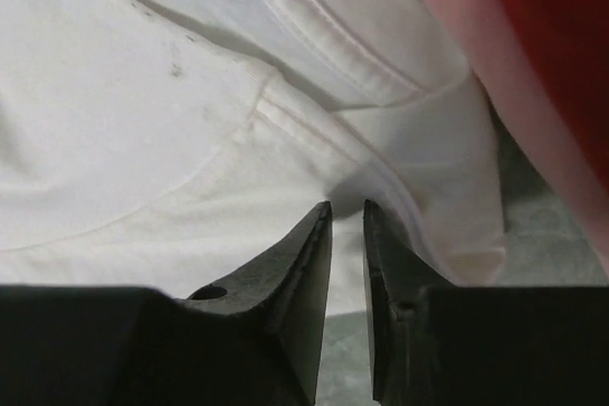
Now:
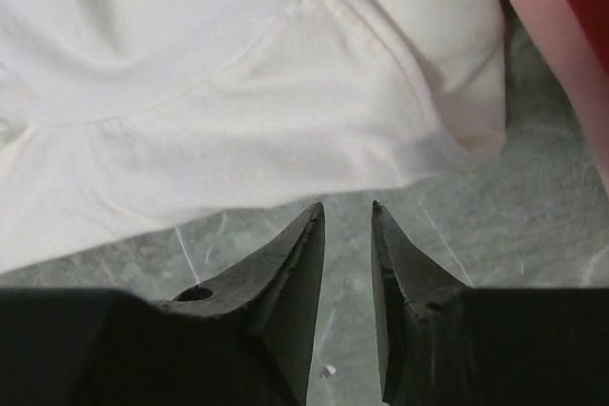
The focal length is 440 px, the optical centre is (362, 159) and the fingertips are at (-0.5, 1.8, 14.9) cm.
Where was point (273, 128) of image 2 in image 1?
[237, 248]
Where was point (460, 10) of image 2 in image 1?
[449, 132]
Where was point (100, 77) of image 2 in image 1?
[13, 204]
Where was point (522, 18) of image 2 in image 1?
[518, 140]
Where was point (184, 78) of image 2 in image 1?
[119, 204]
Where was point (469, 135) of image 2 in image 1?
[467, 252]
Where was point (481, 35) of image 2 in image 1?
[472, 154]
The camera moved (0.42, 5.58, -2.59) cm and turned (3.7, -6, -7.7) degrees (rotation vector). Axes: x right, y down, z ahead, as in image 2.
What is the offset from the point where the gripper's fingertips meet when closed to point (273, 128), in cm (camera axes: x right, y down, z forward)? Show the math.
In image 1: (237, 248)
Lens distortion: small
With the camera's turn undone = (237, 248) rotated by (-3.7, 6, 7.7) degrees = (272, 261)
Parallax in y = 261 − 128 = 133 px
Pixels from centre = 261 − 159 = 102 px
Depth = (focal length × move down − pixels from centre × move ahead) ÷ parallax = (440 × 5.58 − 102 × (-2.59)) ÷ 133 = (2455.2 − (-264.18)) ÷ 133 = 2719.38 ÷ 133 = 20.4 cm
Right of the camera = (x − centre x) × depth ÷ focal length = (273 − 362) × 20.4 ÷ 440 = -4.1 cm
Down from the camera = (y − centre y) × depth ÷ focal length = (128 − 159) × 20.4 ÷ 440 = -1.4 cm
From the fingertips = (right, down, depth) − fingertips = (-4.1, -1.4, 20.4) − (-0.5, 1.8, 14.9) = (-3.6, -3.2, 5.5) cm
Would closing now pinch that exact spot? no
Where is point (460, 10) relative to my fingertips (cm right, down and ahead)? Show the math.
In image 1: (449, 132)
Lens distortion: small
With the camera's turn undone = (449, 132) rotated by (-3.7, 6, 7.7) degrees = (499, 175)
Parallax in y = 175 − 10 = 165 px
Pixels from centre = 175 − 159 = 16 px
Depth = (focal length × move down − pixels from centre × move ahead) ÷ parallax = (440 × 5.58 − 16 × (-2.59)) ÷ 165 = (2455.2 − (-41.44)) ÷ 165 = 2496.64 ÷ 165 = 15.1 cm
Right of the camera = (x − centre x) × depth ÷ focal length = (460 − 362) × 15.1 ÷ 440 = 3.4 cm
Down from the camera = (y − centre y) × depth ÷ focal length = (10 − 159) × 15.1 ÷ 440 = -5.1 cm
From the fingertips = (right, down, depth) − fingertips = (3.4, -5.1, 15.1) − (-0.5, 1.8, 14.9) = (3.9, -6.9, 0.2) cm
Would closing now pinch that exact spot? no
